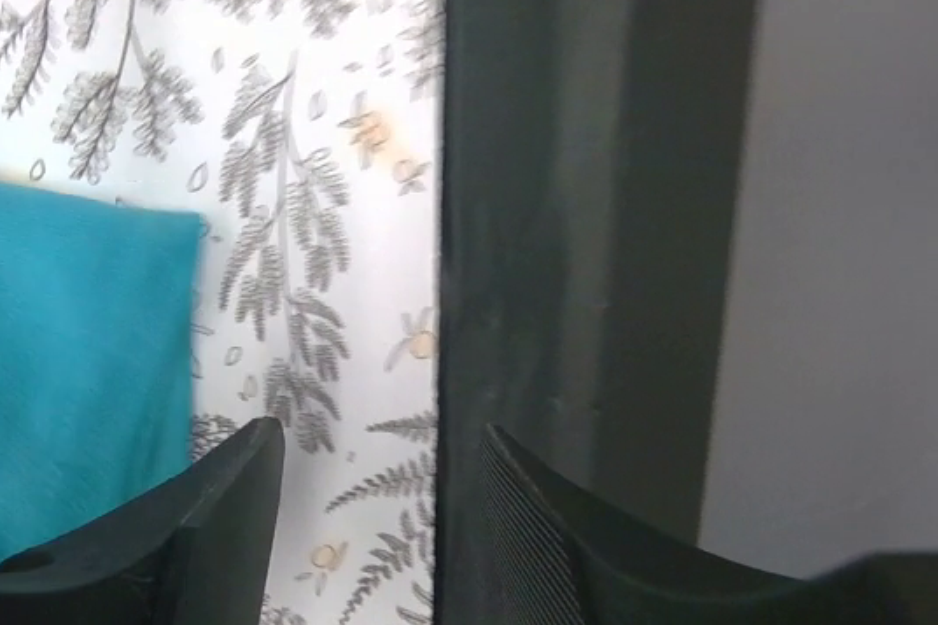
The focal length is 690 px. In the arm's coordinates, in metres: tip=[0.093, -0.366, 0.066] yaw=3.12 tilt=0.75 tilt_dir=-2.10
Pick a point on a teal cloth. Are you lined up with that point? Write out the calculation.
Teal cloth: pixel (11, 366)
Going straight down, the gripper lands at: (299, 376)
Offset right in the picture ≈ -0.069 m
Offset up in the picture ≈ 0.022 m
Picture right, in the arm's axes = (cos(yaw), sin(yaw)) = (cos(3.12), sin(3.12)) = (-1.000, 0.022)
Picture up, in the arm's axes = (-sin(yaw), cos(yaw)) = (-0.022, -1.000)
Move = offset right × picture right + offset up × picture up = -0.069 × (-1.000, 0.022) + 0.022 × (-0.022, -1.000) = (0.069, -0.024) m
Goal = tip + move = (0.093, -0.366) + (0.069, -0.024) = (0.162, -0.390) m
Length of the move = √(0.069² + (-0.024)²) = 0.073 m
Lined up (within 0.02 m)? 0.073 ≥ 0.02, so no
